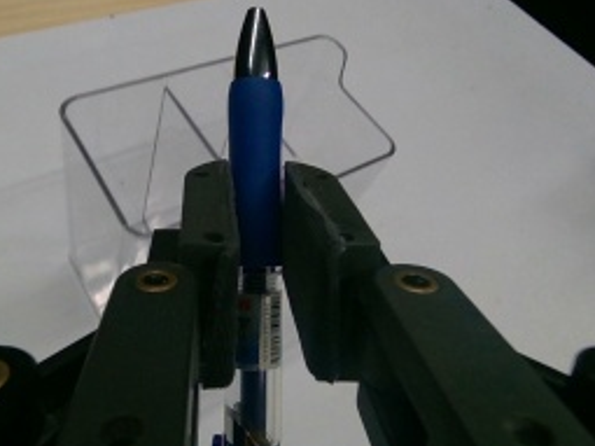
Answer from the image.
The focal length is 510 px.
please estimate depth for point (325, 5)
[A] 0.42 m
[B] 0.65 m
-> A
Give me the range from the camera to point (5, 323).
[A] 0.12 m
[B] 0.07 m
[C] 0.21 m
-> C
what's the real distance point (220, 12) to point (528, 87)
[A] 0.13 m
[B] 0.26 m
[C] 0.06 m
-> B
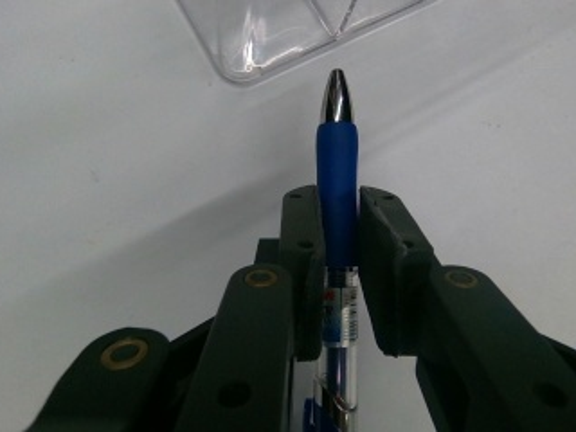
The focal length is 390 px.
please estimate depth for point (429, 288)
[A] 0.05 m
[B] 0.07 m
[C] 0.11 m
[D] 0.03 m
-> B
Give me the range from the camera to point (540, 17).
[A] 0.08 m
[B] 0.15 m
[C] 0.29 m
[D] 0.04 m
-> B
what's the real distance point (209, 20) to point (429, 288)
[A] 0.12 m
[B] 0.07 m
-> A
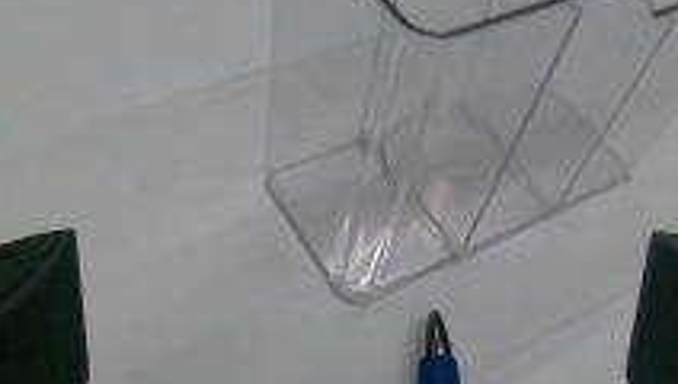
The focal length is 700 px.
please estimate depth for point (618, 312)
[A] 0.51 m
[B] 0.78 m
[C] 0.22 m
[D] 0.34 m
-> C
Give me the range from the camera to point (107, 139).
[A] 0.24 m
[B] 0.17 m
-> A
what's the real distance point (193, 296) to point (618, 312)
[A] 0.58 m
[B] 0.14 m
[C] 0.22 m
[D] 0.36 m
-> B
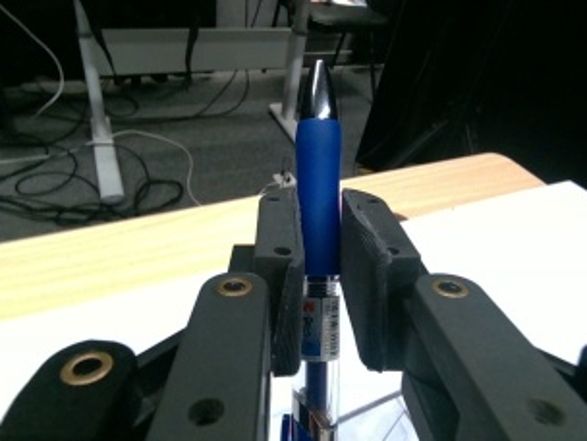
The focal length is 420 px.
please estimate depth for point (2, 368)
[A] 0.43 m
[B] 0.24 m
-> B
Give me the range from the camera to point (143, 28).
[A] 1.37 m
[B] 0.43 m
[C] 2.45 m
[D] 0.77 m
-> A
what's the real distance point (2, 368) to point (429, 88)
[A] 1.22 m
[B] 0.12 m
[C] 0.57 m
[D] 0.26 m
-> A
